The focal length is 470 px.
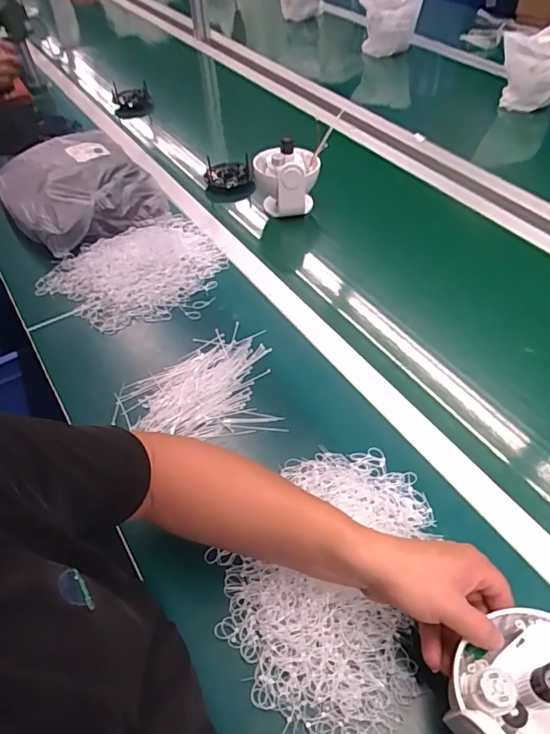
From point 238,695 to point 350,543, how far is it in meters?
0.185

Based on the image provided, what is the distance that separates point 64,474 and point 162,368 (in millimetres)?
374

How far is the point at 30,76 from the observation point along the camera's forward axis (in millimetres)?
1246

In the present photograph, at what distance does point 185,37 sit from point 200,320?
143.8 centimetres

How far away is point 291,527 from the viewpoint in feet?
1.176

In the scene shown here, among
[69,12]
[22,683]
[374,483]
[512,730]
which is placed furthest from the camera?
[69,12]

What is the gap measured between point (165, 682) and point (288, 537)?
14.4 centimetres

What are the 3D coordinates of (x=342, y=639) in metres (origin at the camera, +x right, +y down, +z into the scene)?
(0.062, 0.249, 0.381)

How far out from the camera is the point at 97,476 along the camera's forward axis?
1.113 feet

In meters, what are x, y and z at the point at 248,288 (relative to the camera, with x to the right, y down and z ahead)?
(-0.041, -0.109, 0.796)

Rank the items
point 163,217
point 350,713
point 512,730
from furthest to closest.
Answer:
point 163,217 → point 350,713 → point 512,730

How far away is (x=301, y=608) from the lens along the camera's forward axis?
40.0cm

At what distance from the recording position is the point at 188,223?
0.942 m

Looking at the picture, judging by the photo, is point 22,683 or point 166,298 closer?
point 22,683

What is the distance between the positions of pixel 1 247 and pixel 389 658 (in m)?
0.927

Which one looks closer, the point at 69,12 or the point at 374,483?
the point at 374,483

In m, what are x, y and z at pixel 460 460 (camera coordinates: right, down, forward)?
(0.313, 0.166, 0.765)

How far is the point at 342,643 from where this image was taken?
379 millimetres

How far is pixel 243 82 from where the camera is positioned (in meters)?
1.513

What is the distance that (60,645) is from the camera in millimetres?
228

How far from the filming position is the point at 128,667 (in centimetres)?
27.1

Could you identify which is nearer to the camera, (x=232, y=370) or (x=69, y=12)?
(x=232, y=370)

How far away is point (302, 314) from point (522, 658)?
0.588 meters
